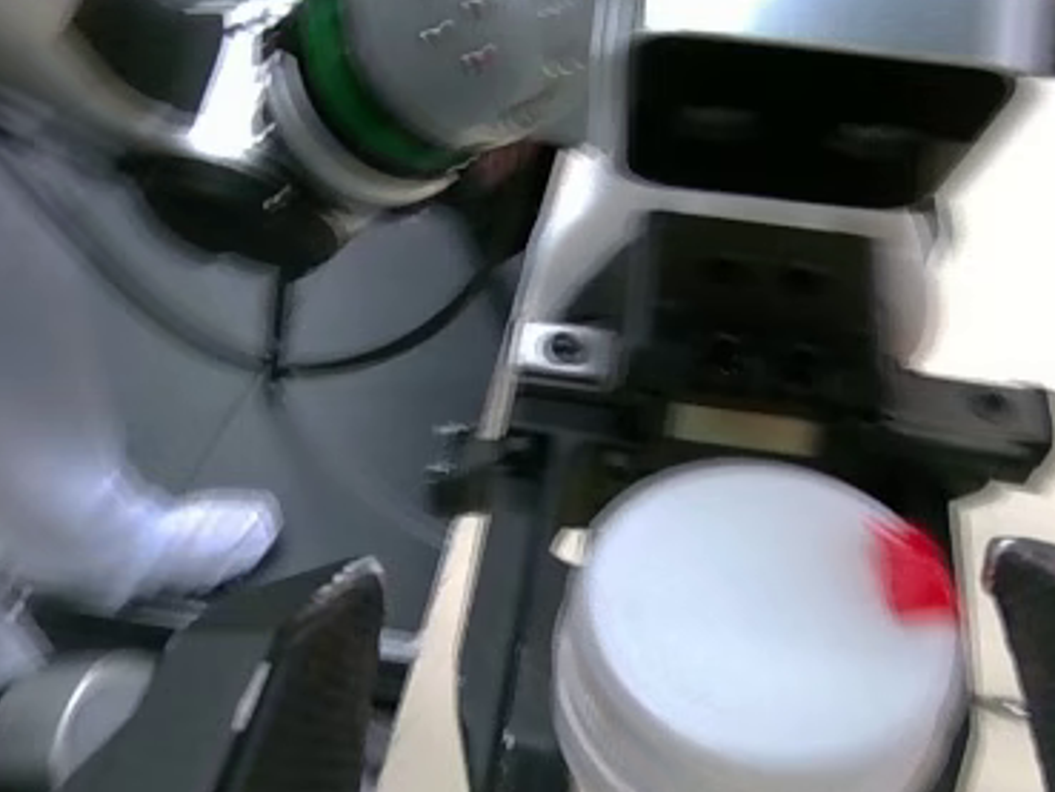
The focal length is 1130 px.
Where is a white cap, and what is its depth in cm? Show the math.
Position in the image: (759, 667)
Edges: (563, 615), (950, 728)
Span in the image = √((950 - 563)² + (728 - 615)²) = 403 px
Real span ≈ 3.4 cm
Distance from the camera = focal length × real span / span in the image = 1130 × 3.4 / 403 = 9.5 cm
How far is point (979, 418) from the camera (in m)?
0.151
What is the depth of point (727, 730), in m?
0.089
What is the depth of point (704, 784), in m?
0.090
